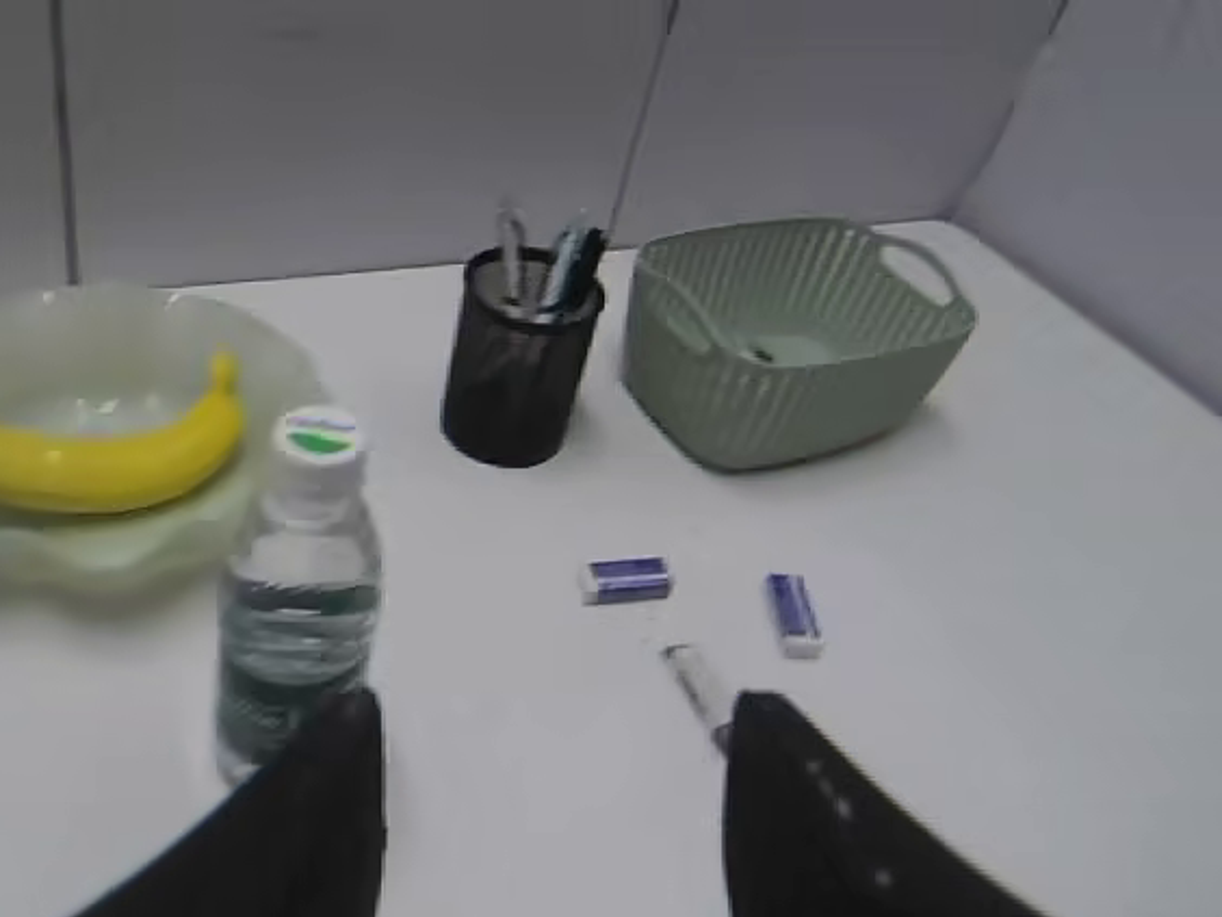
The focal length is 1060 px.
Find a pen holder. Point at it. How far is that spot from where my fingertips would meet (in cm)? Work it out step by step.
Where the fingertips would meet: at (549, 762), depth ≈ 12.0 cm
Pen holder: at (516, 367), depth ≈ 58.1 cm
Ahead = object depth − fingertip depth = 58.1 − 12.0 = 46.1 cm
Right of the fingertips ≈ -0.9 cm
Down from the fingertips ≈ -9.4 cm
Straight-line distance = √(ahead² + right² + down²) = √(46.1² + (-0.9)² + (-9.4)²) = 47.1 cm
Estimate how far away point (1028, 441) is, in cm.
75.0
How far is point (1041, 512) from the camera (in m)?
0.69
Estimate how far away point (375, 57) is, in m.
0.66
